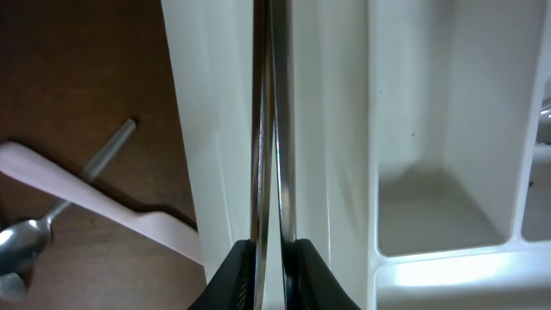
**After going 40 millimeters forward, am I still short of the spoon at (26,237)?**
Yes

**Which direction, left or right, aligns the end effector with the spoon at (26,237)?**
left

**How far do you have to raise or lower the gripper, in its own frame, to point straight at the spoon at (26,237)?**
Down: 66 millimeters

